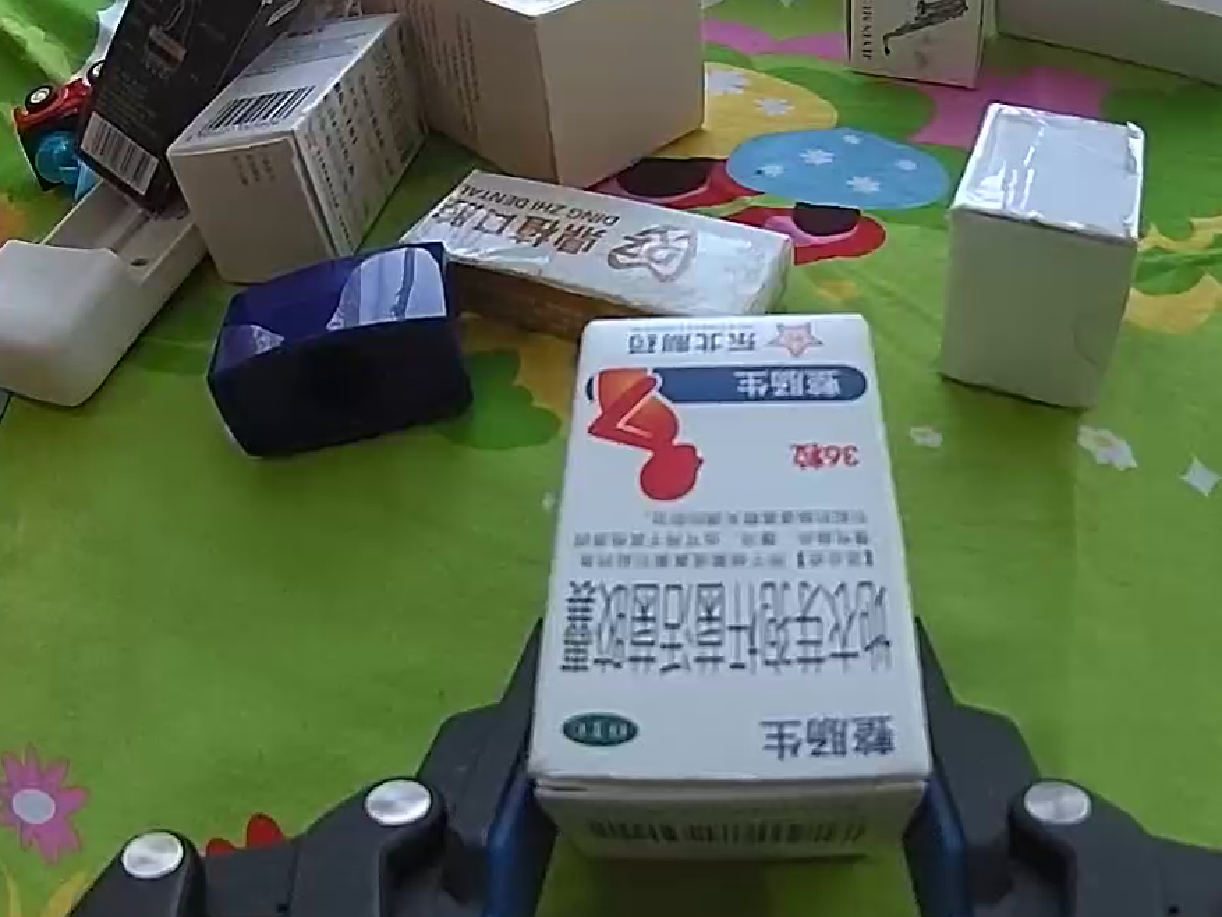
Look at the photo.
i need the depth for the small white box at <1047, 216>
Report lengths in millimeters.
133 mm
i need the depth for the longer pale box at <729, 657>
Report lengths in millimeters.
87 mm
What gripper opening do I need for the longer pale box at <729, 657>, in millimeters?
39 mm
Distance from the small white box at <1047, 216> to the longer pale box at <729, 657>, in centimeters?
9.1 cm
